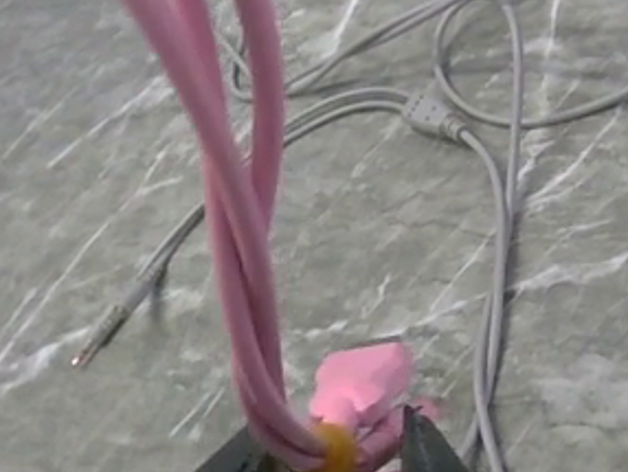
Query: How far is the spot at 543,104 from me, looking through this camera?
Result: 345 millimeters
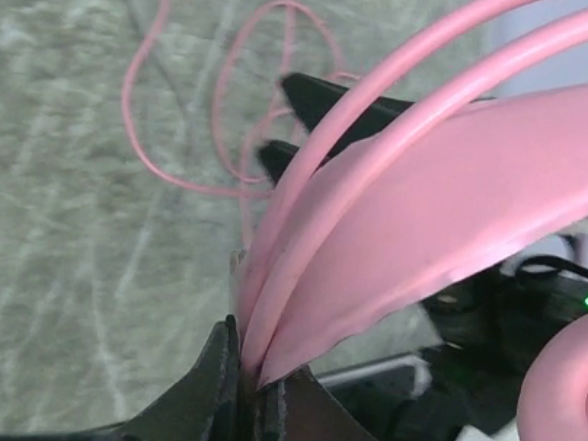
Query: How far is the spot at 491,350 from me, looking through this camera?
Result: 362 millimeters
